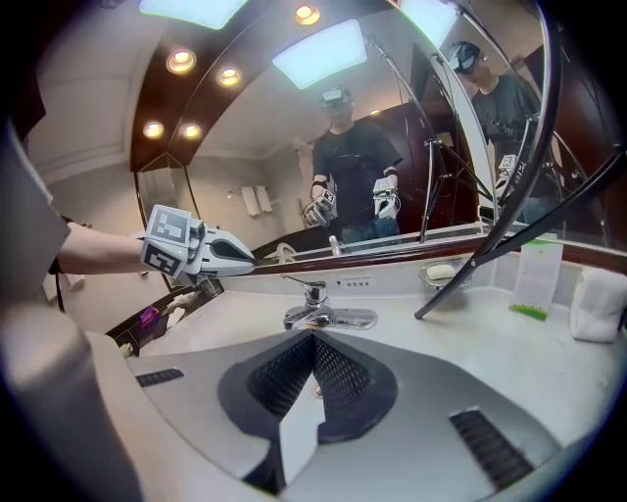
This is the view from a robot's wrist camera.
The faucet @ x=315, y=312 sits 32.3 cm from the camera.
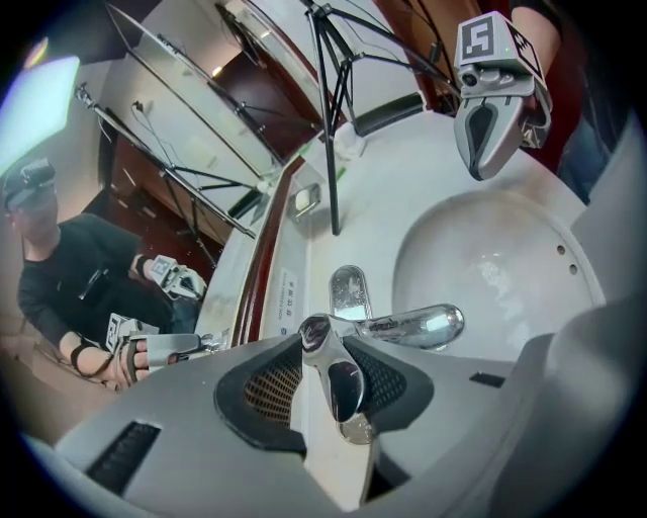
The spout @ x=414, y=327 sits 10.8 cm from the camera.
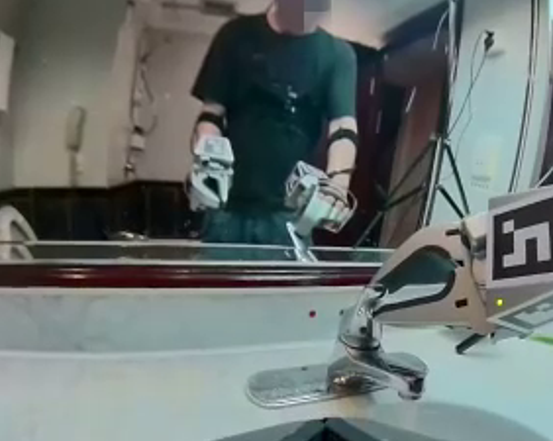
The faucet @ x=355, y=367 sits 30.5 cm from the camera.
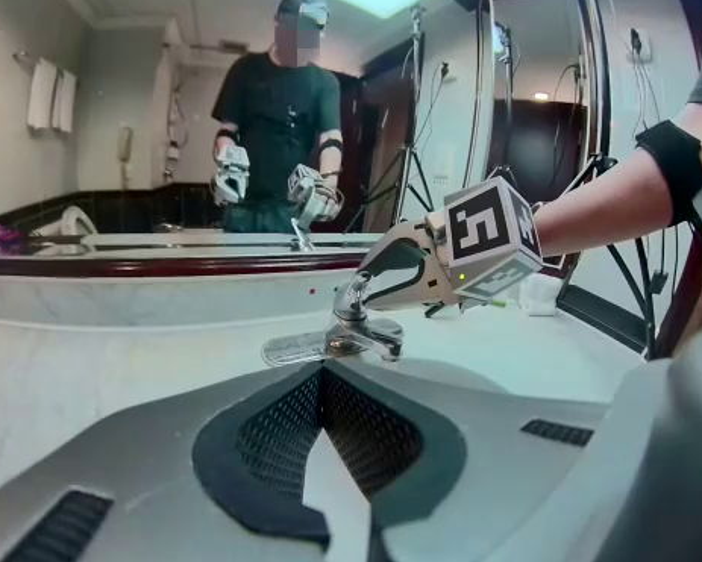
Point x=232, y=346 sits 33.8 cm from the camera.
